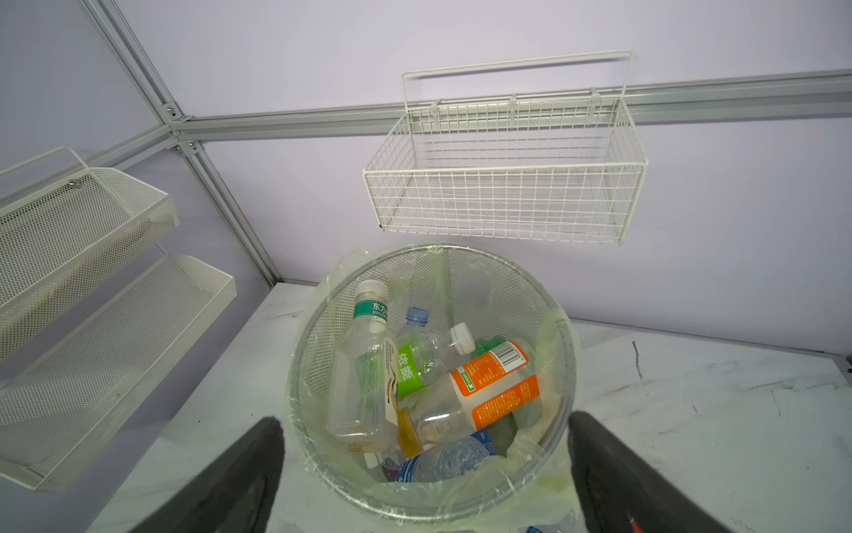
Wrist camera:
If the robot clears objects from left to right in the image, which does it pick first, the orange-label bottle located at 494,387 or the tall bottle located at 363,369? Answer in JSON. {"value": "the tall bottle"}
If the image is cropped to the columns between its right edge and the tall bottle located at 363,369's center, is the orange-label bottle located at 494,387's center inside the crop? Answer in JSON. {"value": "yes"}
